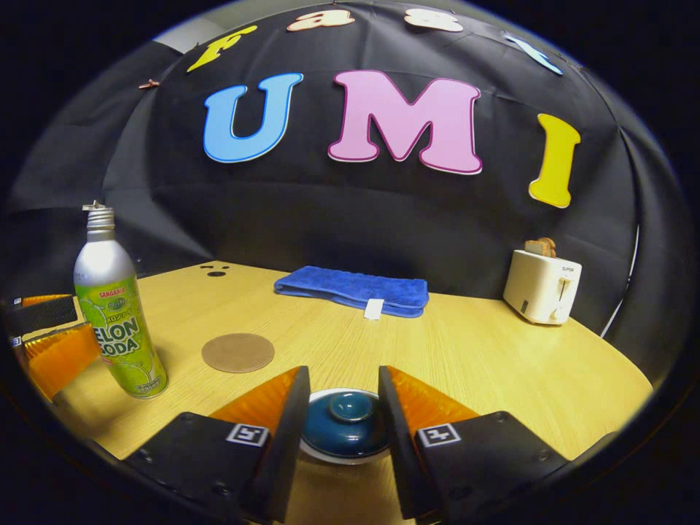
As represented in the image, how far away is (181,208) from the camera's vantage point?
652mm

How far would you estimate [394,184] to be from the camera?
1.765 feet

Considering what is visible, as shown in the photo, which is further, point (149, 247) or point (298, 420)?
point (149, 247)

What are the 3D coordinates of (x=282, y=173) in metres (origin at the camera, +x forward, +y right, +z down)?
(0.563, -0.178, -0.271)

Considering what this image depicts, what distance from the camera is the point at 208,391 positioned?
6.82 inches

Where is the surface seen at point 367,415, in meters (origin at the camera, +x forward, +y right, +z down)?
(0.108, 0.011, 0.101)

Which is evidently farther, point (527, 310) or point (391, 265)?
point (391, 265)

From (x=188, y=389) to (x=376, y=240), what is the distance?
0.553 metres

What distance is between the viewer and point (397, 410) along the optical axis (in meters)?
0.085

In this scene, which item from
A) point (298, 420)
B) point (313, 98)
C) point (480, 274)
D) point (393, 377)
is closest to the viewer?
point (298, 420)

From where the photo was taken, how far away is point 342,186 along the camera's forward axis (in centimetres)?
56.2

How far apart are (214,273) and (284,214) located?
12.35 inches

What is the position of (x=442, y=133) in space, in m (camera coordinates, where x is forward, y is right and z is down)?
(0.452, 0.223, -0.353)

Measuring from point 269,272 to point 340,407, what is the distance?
65.2 centimetres

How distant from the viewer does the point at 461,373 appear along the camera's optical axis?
0.252 m

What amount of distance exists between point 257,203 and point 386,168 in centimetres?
37.2

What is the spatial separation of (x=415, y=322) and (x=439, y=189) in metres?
0.363

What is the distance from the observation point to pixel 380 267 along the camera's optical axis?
25.46 inches

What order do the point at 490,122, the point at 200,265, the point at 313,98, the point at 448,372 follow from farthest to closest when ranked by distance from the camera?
1. the point at 200,265
2. the point at 313,98
3. the point at 490,122
4. the point at 448,372

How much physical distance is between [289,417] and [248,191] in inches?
26.09

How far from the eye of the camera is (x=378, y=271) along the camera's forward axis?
65.3cm

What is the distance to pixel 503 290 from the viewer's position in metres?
0.595

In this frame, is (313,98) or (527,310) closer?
(527,310)
